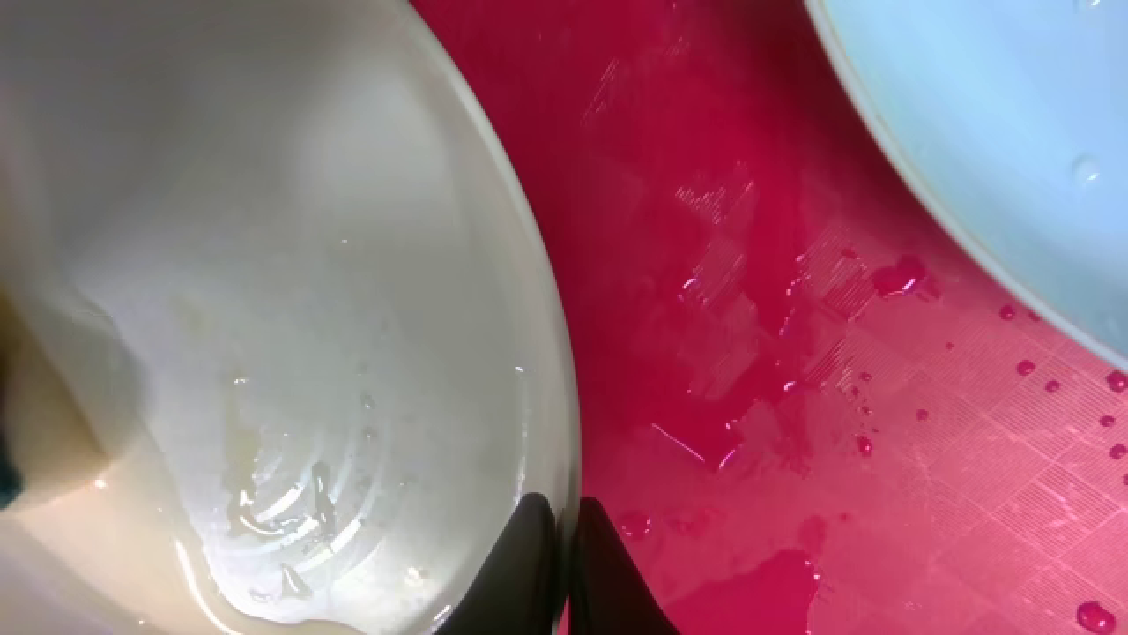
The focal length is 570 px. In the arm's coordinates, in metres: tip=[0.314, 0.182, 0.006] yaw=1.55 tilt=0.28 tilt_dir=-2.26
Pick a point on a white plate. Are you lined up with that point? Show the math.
White plate: pixel (279, 276)
Spot straight below the gripper: (571, 489)
Error right in the image ~ -0.056 m
Error up in the image ~ 0.038 m
Image right, in the arm's axes = (cos(yaw), sin(yaw)) = (cos(1.55), sin(1.55)) = (0.021, 1.000)
Image up, in the arm's axes = (-sin(yaw), cos(yaw)) = (-1.000, 0.021)
Move = error right * image right + error up * image up = -0.056 * (0.021, 1.000) + 0.038 * (-1.000, 0.021) = (-0.039, -0.055) m
New position = tip + move = (0.314, 0.182) + (-0.039, -0.055) = (0.275, 0.127) m
Distance to move = sqrt((-0.039)**2 + (-0.055)**2) = 0.067 m
Lined up (within 0.02 m)? 0.067 >= 0.02, so no
